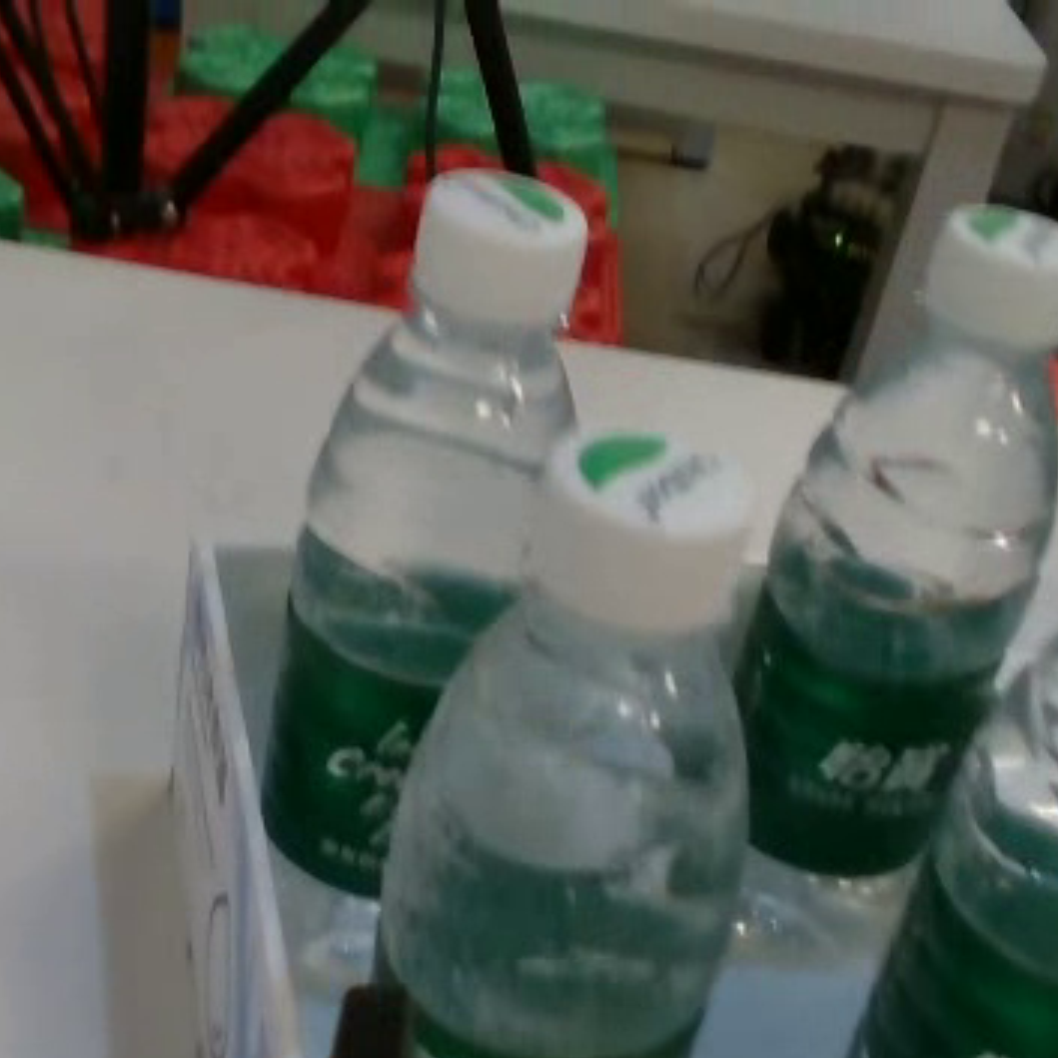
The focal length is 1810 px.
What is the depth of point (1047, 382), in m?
0.396
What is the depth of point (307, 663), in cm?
39.2
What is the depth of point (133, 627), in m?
0.554
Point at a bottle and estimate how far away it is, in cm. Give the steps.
Location: (570, 831)
Opposite edges: (412, 771), (744, 823)
Size in pixels = √((744 - 412)² + (823 - 771)²) = 336 px
Physical size ≈ 5.5 cm
Distance = focal length × physical size / size in pixels = 1810 × 5.5 / 336 = 29.6 cm
